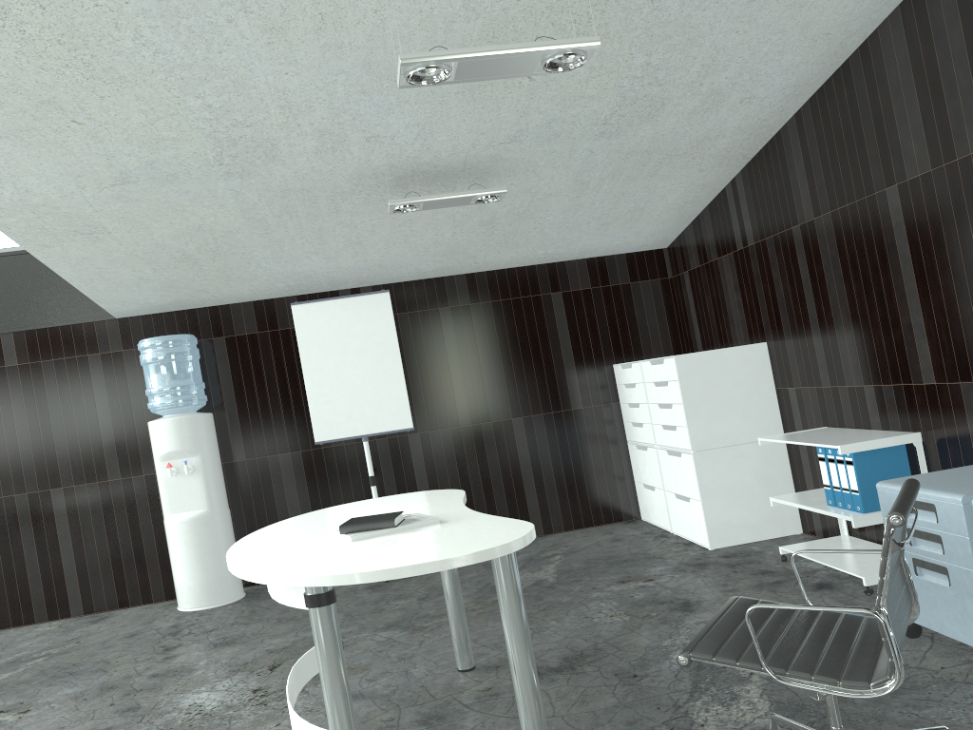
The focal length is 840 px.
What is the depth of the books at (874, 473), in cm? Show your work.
Edge pixels: (847, 464), (907, 454)
Actual size ≈ 27.6 cm
Size in the image = √((907 − 847)² + (464 − 454)²) = 61 px
Depth = focal length × actual size / size in the image = 840 × 27.6 / 61 = 380.1 cm
